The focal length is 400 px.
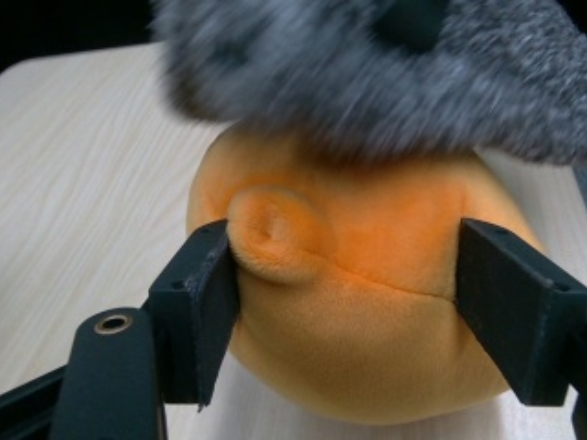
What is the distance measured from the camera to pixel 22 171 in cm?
35.3

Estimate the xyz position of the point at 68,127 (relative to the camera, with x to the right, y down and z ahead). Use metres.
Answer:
(-0.213, -0.088, 0.388)

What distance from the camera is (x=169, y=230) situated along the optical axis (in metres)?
0.263

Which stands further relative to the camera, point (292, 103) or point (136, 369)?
point (292, 103)

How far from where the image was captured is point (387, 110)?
97 mm

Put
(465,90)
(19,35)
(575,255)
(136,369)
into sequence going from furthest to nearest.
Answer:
1. (19,35)
2. (575,255)
3. (465,90)
4. (136,369)

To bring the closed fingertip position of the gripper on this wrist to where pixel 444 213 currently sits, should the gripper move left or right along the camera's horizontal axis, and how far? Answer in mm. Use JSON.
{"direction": "right", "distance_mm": 21}

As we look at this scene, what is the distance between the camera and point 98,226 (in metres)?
0.282

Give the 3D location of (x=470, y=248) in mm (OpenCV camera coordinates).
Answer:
(41, 7, 90)

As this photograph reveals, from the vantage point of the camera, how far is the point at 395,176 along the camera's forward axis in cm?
9.4

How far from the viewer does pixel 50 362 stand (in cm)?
21.8

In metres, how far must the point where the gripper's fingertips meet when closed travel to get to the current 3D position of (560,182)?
0.175

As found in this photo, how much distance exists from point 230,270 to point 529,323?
2.38 inches

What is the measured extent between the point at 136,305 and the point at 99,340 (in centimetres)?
17.8

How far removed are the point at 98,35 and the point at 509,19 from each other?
1291mm

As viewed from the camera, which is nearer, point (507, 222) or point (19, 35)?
point (507, 222)

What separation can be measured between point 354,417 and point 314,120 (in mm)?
86

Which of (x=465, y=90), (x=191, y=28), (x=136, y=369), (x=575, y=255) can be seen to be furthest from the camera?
(x=575, y=255)

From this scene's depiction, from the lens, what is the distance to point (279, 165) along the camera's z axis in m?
0.095

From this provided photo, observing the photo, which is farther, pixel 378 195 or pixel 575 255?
pixel 575 255

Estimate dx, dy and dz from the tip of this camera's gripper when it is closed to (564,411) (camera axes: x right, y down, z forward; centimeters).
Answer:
(8.9, 6.6, 3.4)

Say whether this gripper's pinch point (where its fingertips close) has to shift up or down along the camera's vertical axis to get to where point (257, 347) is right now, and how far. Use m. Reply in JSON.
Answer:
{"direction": "down", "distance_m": 0.023}

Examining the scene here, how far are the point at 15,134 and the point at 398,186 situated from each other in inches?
17.06

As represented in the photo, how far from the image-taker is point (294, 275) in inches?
3.45

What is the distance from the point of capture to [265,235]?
0.291 ft

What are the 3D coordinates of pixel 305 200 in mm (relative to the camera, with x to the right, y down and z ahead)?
(3, -5, 99)

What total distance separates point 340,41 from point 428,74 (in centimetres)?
2.6
